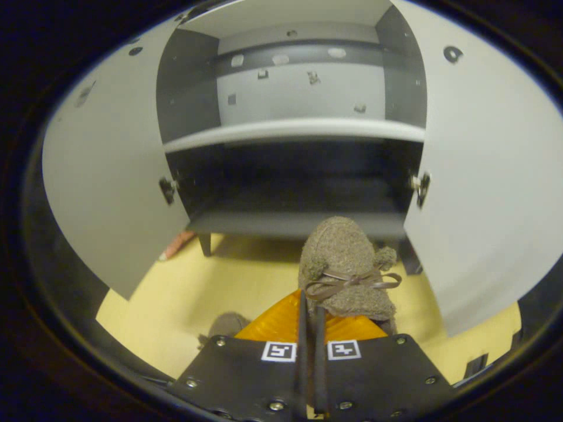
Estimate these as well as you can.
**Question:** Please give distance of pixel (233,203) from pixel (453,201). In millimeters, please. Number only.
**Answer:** 454

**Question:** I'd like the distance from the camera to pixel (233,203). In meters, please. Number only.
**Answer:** 0.471

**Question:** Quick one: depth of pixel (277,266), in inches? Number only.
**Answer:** 16.7

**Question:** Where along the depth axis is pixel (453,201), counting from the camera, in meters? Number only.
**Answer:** 0.156

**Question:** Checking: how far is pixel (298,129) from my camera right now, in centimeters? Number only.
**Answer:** 25.6

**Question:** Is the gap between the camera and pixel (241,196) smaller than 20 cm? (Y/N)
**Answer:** N

